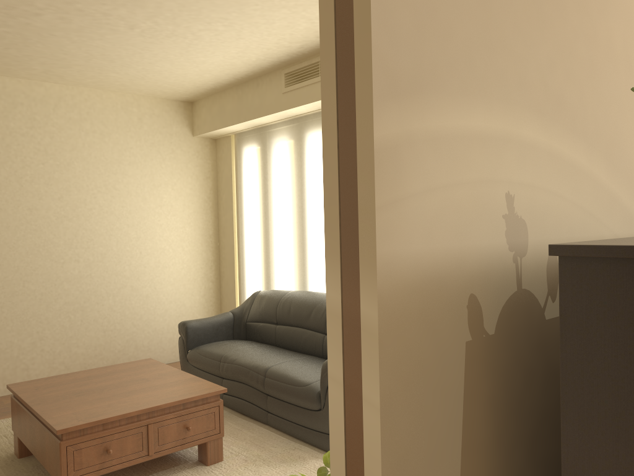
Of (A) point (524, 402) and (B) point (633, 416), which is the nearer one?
(B) point (633, 416)

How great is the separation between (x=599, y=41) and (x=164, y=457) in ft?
11.5

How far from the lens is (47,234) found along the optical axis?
5419 mm

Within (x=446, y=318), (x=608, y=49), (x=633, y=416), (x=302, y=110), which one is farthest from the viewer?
(x=302, y=110)

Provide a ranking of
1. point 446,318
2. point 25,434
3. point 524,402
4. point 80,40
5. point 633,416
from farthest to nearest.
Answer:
point 80,40 → point 25,434 → point 524,402 → point 446,318 → point 633,416

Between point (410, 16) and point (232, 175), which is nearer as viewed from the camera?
point (410, 16)

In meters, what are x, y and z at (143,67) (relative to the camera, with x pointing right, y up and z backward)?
(-1.58, 1.55, -4.98)

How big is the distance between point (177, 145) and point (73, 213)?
140cm

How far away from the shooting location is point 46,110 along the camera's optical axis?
5.41 m

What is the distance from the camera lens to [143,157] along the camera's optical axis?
6.06m

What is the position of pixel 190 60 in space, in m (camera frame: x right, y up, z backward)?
(-1.11, 1.56, -4.81)

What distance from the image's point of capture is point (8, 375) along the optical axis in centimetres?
520

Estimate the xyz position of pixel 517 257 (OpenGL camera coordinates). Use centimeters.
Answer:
(38, -4, -103)

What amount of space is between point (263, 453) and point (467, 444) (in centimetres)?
305

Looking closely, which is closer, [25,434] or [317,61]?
[25,434]

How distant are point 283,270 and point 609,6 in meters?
4.58

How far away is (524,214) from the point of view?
3.42 feet

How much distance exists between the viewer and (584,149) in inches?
47.6

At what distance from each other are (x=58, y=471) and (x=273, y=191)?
3426 mm

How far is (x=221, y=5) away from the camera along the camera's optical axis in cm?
365

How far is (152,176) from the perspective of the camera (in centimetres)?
612

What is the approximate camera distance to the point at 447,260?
2.90ft

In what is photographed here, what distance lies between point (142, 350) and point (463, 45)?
579 cm
